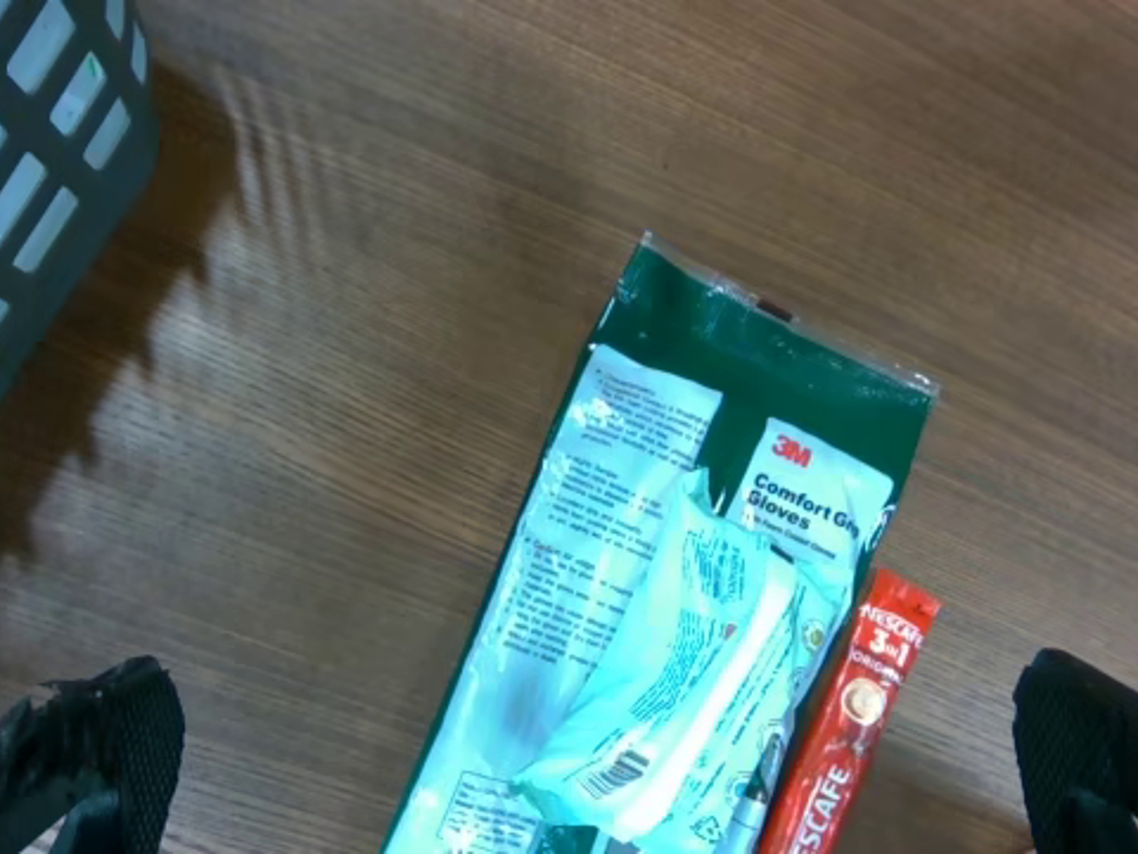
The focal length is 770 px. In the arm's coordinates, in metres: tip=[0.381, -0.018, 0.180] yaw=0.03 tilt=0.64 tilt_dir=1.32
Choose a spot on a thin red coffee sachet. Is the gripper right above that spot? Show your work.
Thin red coffee sachet: at (894, 615)
Going straight down, the gripper lands at: (510, 603)
Error right in the image ≈ 0.152 m
Error up in the image ≈ -0.007 m
Image right, in the arm's axes = (cos(yaw), sin(yaw)) = (cos(0.03), sin(0.03)) = (1.000, 0.030)
Image up, in the arm's axes = (-sin(yaw), cos(yaw)) = (-0.030, 1.000)
Move = error right × image right + error up × image up = 0.152 × (1.000, 0.030) + (-0.007) × (-0.030, 1.000) = (0.152, -0.002) m
New position = tip + move = (0.381, -0.018) + (0.152, -0.002) = (0.533, -0.020) m
Length of the move = √(0.152² + (-0.002)²) = 0.152 m
Lined up (within 0.02 m)? 0.152 ≥ 0.02, so no
